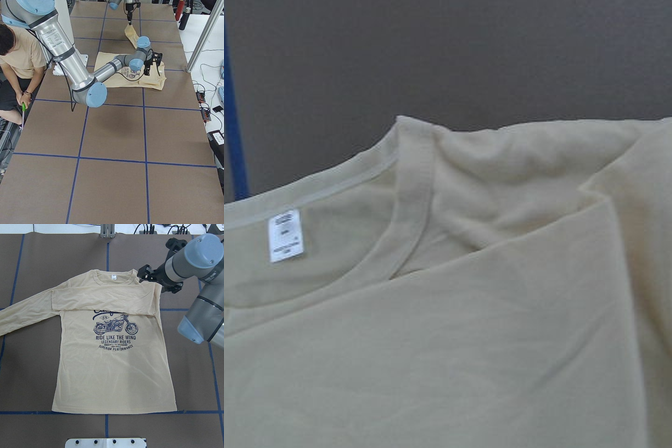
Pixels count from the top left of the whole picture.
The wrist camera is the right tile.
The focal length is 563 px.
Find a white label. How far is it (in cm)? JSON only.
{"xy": [281, 235], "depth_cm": 31.4}
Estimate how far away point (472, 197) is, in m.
0.277
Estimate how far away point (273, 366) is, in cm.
29.8
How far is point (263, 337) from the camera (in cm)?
30.3
